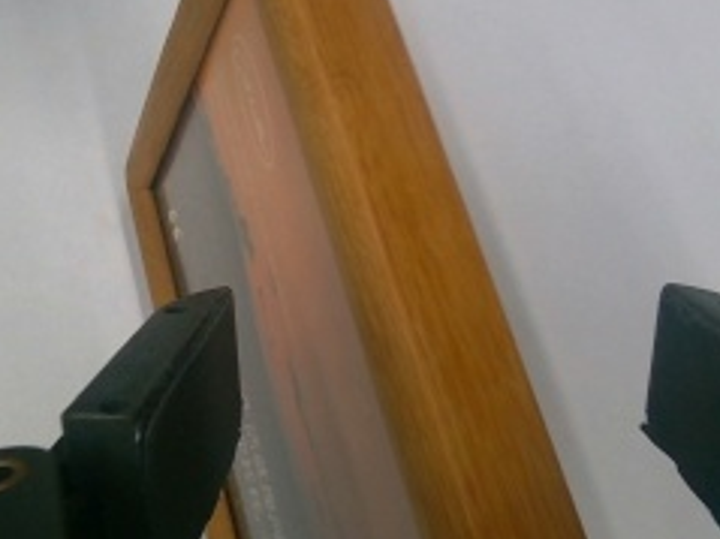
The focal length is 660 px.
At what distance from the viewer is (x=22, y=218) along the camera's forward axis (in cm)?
21.3

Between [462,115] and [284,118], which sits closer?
[284,118]

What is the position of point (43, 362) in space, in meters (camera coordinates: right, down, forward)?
(-0.095, 0.028, 0.201)

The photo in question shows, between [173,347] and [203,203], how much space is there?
0.292 feet

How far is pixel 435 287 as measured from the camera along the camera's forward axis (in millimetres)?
93

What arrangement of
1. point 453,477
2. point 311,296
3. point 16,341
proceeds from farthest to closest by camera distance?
point 16,341, point 311,296, point 453,477

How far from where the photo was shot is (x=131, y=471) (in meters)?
0.07

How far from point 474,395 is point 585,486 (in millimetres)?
132

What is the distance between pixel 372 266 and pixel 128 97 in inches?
6.49

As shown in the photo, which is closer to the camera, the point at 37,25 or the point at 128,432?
the point at 128,432

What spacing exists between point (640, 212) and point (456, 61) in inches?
3.34

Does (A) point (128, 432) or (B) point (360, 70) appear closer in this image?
(A) point (128, 432)

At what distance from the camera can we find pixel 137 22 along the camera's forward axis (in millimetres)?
234

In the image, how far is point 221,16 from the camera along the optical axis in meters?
0.14

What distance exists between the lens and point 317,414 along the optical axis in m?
0.12

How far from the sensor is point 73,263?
0.21m

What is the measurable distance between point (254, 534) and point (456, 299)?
0.10 m

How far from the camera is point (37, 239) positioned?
211 millimetres

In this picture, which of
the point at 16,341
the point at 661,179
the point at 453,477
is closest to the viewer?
the point at 453,477

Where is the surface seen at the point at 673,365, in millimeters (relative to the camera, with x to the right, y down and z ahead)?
(44, 14, 91)

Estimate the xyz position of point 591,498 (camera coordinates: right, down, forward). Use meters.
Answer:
(0.072, 0.071, 0.198)

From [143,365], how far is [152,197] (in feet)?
0.43

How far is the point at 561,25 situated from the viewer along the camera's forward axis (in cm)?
24.5
